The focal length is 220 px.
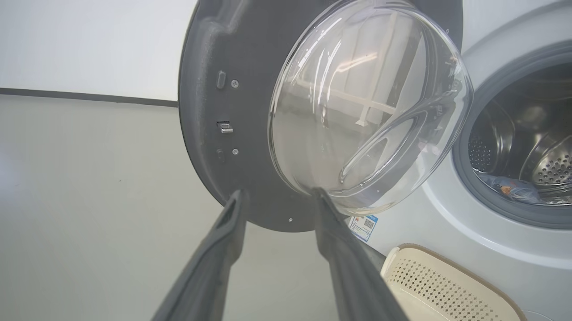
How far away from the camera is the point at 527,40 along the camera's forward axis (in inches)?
13.35

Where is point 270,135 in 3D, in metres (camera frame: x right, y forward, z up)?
(-0.019, 0.264, 0.024)

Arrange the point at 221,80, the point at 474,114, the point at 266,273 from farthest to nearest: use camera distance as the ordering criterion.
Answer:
the point at 266,273 → the point at 474,114 → the point at 221,80

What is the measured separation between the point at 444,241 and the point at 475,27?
1.533ft

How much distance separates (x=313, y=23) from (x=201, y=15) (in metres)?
0.109

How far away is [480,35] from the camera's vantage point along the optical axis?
0.369 metres

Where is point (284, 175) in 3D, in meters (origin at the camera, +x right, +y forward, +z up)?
(-0.002, 0.297, -0.028)

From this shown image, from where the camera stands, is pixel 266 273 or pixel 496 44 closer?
pixel 496 44

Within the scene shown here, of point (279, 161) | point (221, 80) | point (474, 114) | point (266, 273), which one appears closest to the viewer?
point (221, 80)

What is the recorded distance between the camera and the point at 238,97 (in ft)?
0.742

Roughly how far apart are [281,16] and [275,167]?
0.564 ft

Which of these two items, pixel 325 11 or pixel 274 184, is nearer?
pixel 325 11

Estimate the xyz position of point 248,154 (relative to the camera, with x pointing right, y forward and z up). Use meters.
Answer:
(-0.046, 0.265, 0.000)

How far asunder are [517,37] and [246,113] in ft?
1.552

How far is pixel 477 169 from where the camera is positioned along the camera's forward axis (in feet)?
1.469

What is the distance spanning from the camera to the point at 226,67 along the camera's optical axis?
208mm

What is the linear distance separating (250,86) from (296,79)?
0.051m

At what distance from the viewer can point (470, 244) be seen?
19.11 inches

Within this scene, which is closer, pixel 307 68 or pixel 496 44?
pixel 307 68

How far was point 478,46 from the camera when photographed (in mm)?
379

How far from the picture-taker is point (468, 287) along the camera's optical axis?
19.69 inches

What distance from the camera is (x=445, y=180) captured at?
0.497 m

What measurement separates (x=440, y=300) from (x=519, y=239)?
243mm
